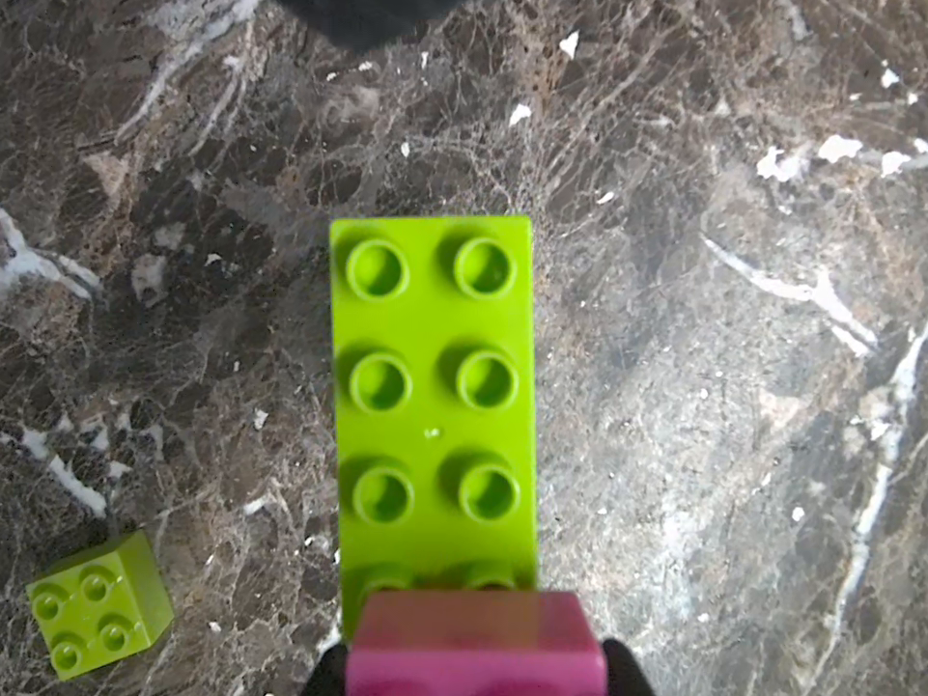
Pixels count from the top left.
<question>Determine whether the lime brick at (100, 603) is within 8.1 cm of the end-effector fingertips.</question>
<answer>No.</answer>
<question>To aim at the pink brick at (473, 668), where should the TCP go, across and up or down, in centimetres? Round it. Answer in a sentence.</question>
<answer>The horizontal and vertical correction to target the pink brick at (473, 668) is 0 cm to the right and 2 cm up.</answer>
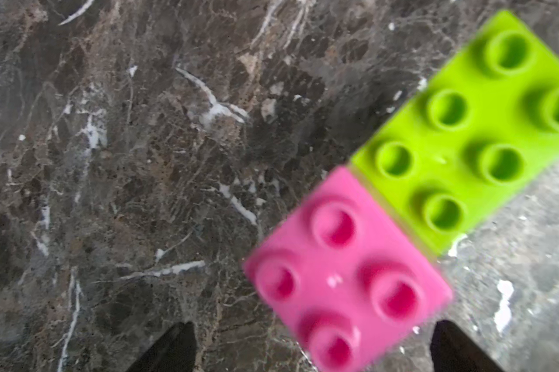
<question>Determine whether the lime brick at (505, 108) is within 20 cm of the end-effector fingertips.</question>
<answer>Yes.</answer>
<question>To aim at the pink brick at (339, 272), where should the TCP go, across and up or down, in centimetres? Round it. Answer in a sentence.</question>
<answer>The horizontal and vertical correction to target the pink brick at (339, 272) is 1 cm to the right and 5 cm up.</answer>
